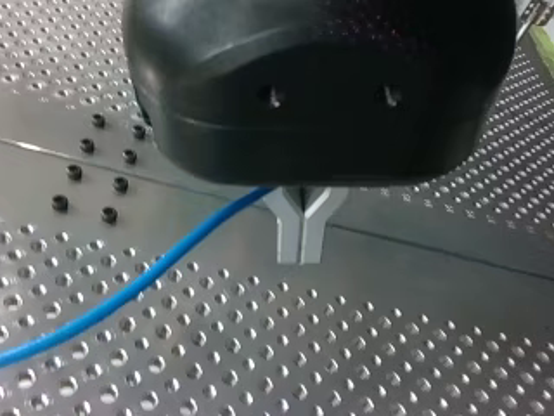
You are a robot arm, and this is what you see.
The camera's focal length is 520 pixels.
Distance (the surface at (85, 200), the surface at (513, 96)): 551mm
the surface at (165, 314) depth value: 298mm
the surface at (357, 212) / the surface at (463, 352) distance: 129mm
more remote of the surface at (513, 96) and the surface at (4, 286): the surface at (513, 96)
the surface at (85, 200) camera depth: 339mm
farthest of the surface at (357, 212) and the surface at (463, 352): the surface at (357, 212)
